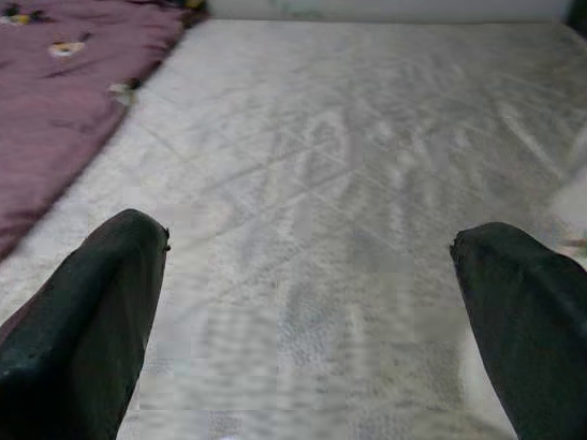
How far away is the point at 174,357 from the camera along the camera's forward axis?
1.550 ft

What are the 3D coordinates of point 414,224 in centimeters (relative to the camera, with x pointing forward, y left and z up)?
(64.3, -17.5, -0.7)

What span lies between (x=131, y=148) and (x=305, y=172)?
32.9cm

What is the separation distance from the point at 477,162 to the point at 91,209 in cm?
64.6

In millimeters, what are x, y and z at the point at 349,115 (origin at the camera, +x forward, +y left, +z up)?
(895, -112, 213)

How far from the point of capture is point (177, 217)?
2.133 feet

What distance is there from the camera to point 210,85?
1.00 meters

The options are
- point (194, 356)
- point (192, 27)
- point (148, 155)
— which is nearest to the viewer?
point (194, 356)

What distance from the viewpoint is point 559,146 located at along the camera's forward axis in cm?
81.9

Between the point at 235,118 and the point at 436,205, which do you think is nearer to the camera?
the point at 436,205

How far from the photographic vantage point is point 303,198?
68.7 centimetres

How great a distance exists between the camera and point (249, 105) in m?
0.92

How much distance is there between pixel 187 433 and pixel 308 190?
40.2cm

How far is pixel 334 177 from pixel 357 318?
282 millimetres

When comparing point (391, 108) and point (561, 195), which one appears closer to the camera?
point (561, 195)

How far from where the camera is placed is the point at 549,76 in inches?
40.79

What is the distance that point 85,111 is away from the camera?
852 millimetres

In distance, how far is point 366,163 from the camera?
76.0cm

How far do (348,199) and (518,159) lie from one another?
333mm

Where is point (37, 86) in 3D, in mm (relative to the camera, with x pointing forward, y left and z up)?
(944, 570, 296)

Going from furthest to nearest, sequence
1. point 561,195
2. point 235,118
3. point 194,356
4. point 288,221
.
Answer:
point 235,118, point 288,221, point 561,195, point 194,356

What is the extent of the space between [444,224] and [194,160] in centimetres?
42.7
